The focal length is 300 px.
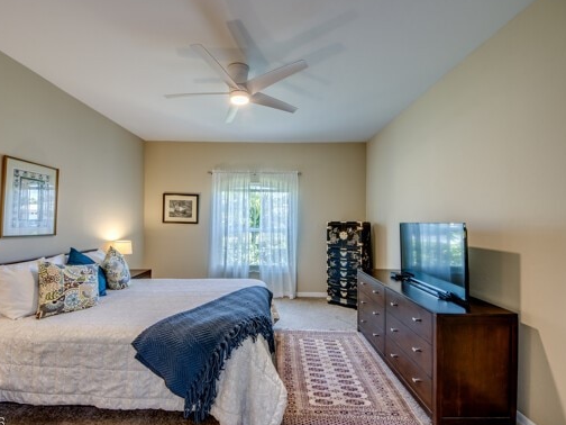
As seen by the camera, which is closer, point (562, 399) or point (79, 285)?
point (562, 399)

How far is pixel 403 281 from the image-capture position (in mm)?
2979

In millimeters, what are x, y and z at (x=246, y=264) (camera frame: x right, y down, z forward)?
(-628, 881, 5096)

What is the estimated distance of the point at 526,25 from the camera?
6.48ft

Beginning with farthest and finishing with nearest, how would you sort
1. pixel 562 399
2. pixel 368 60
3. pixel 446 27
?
pixel 368 60
pixel 446 27
pixel 562 399

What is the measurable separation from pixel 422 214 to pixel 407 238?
0.43m

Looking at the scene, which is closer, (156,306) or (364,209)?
(156,306)

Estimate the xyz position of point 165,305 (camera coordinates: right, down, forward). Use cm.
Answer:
(-98, 77, 248)

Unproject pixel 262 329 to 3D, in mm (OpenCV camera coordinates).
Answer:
(-149, 815, 2105)

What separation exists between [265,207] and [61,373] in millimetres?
3605

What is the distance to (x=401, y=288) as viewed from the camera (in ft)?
8.79

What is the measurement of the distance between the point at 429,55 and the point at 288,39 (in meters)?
1.19

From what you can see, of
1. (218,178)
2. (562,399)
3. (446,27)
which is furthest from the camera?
(218,178)

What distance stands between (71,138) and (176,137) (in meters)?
1.81

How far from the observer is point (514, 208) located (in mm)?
2044

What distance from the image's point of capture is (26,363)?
1893mm

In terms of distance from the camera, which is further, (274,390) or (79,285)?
(79,285)

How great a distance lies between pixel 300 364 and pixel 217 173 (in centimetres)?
336

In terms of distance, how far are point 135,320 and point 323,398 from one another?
1.50 m

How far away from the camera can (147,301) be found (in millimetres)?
2578

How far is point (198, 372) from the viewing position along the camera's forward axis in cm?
182

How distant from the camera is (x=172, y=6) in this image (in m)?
1.88

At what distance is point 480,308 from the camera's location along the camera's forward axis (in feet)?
6.81
